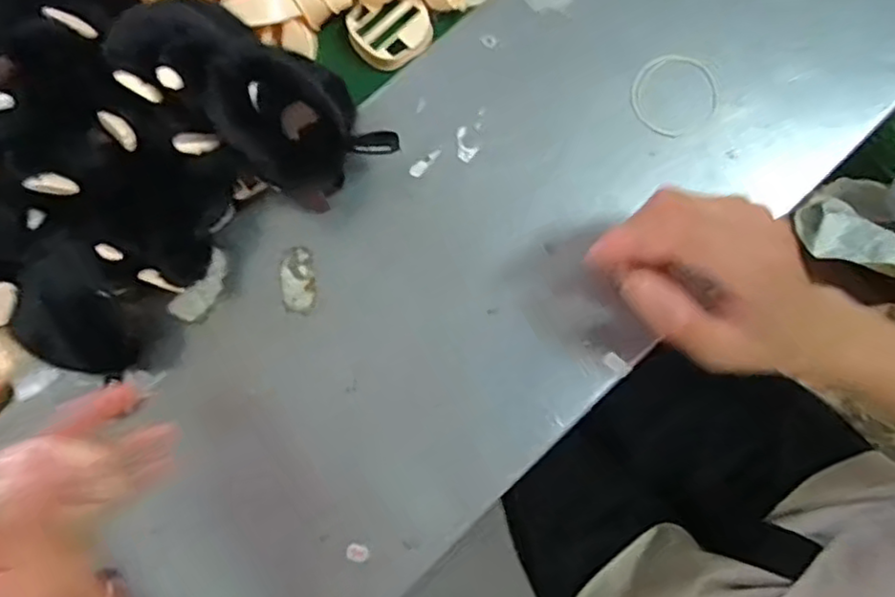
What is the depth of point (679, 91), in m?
0.434
